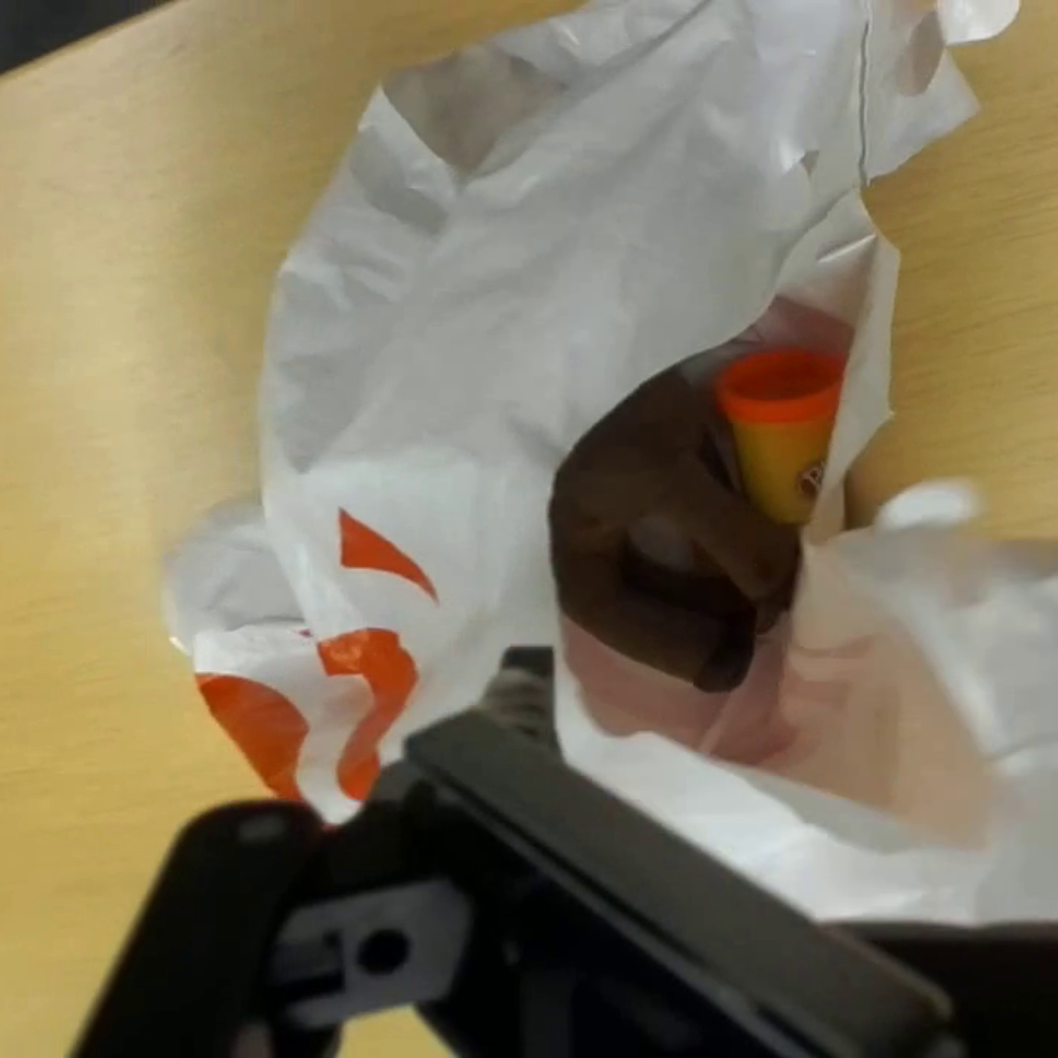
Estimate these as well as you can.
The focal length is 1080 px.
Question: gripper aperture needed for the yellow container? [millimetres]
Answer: Just about 36 mm.

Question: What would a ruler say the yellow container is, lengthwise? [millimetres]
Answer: Best guess, 58 mm.

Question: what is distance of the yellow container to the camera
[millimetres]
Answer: Depth: 390 mm.

